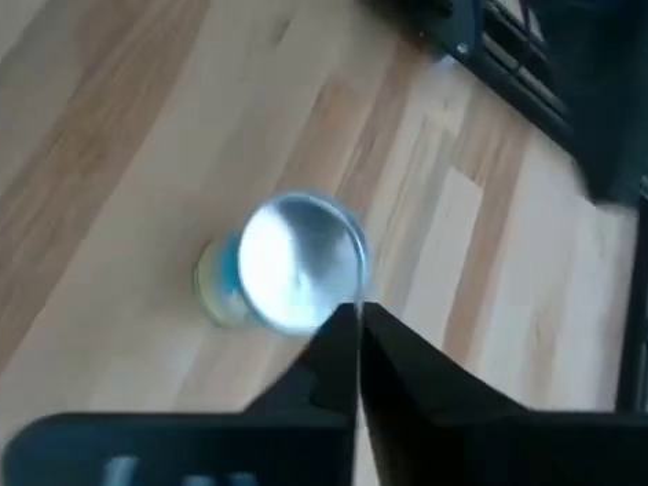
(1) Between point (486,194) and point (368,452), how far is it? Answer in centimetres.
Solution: 24.5 cm
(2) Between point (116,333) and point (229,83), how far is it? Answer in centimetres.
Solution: 18.1 cm
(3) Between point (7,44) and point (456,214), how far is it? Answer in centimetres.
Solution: 33.7 cm
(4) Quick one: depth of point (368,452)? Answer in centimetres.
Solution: 30.6 cm
